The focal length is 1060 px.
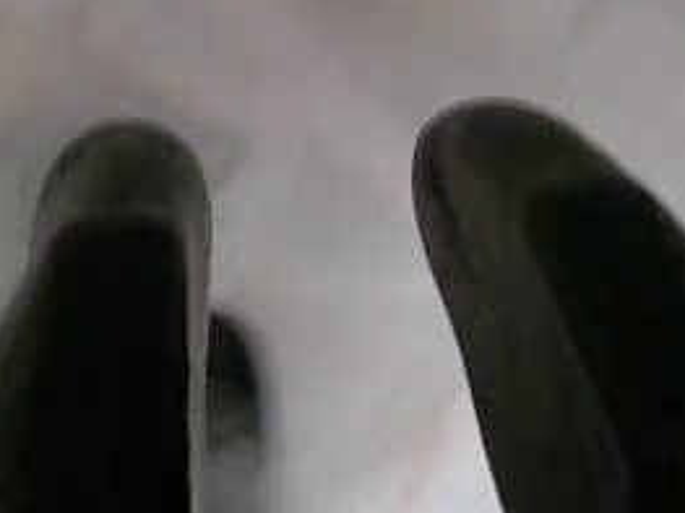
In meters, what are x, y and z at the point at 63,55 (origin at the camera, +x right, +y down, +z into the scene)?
(-0.178, -0.128, 0.652)

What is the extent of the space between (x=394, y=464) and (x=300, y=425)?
6.1cm

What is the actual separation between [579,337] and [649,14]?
2.062ft

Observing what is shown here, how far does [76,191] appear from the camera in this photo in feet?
0.27

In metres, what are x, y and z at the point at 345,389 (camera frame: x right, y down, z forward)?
(0.000, 0.080, 0.665)

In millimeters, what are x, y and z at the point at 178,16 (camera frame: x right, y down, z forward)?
(-104, -153, 656)

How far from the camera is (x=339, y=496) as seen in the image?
66.8 centimetres

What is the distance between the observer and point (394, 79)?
65.8 cm

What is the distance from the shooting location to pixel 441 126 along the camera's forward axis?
0.343 feet

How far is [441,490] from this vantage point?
670 mm

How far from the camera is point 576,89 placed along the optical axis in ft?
2.16

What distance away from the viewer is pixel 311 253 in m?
0.66

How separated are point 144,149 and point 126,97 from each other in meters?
0.58

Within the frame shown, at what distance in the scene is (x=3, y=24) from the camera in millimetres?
651

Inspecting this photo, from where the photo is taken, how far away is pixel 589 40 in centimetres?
65.7
